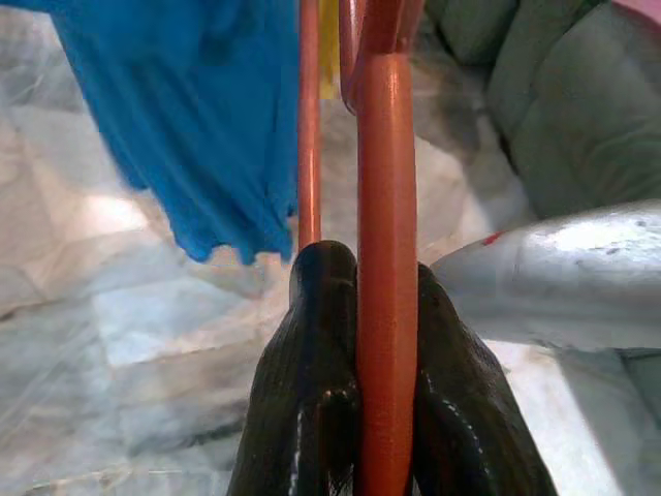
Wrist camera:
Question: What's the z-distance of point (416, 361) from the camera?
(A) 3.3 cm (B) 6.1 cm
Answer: (B) 6.1 cm

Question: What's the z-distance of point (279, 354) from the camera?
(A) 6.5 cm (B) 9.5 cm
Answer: (A) 6.5 cm

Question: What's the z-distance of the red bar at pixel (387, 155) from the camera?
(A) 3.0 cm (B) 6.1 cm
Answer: (B) 6.1 cm

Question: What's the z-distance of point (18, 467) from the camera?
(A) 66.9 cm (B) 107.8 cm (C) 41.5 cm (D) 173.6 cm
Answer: (A) 66.9 cm

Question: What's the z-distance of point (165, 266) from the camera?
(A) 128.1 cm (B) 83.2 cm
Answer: (B) 83.2 cm

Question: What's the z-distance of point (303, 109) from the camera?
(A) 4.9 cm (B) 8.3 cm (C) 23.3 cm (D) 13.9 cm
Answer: (D) 13.9 cm

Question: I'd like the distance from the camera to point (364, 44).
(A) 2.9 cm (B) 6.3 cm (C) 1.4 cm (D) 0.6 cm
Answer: (B) 6.3 cm

